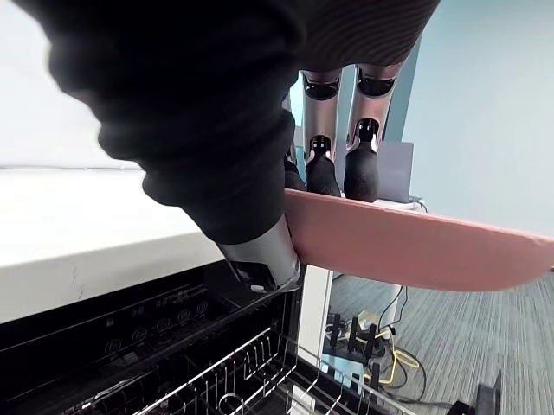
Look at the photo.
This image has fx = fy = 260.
Measured from the camera, the farther of point x=293, y=382 and point x=454, y=245 is point x=293, y=382.
In the real scene, point x=293, y=382 and point x=345, y=231 are separated by 49.1 cm, point to point.
The distance from the camera to point x=17, y=69 comes out to 50.0 cm.
When point x=345, y=231 and point x=30, y=81 are compared by camera distance, the farther is point x=30, y=81.
